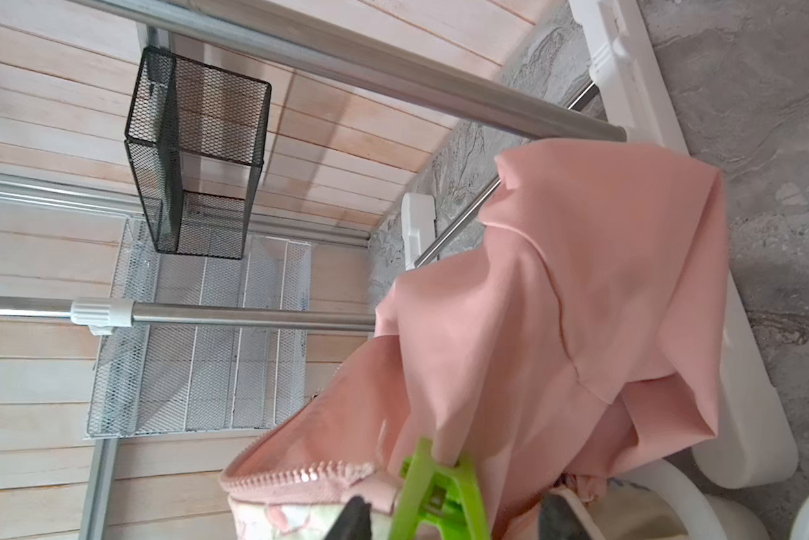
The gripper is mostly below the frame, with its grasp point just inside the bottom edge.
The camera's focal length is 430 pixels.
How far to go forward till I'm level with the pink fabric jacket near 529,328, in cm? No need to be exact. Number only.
6
